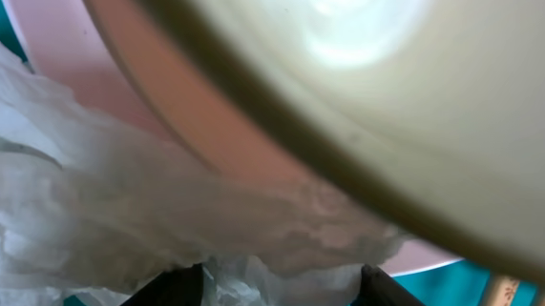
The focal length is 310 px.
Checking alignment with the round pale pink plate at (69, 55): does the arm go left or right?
To grasp the round pale pink plate at (69, 55), the jaws have to slide left.
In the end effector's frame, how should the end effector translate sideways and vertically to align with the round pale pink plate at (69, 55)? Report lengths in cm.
The in-plane displacement from the gripper axis to the round pale pink plate at (69, 55) amounts to 5.0 cm left and 6.2 cm up.
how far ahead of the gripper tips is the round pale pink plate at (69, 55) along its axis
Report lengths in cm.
The round pale pink plate at (69, 55) lies ahead of the gripper tips, along the gripper axis, by 0.8 cm.
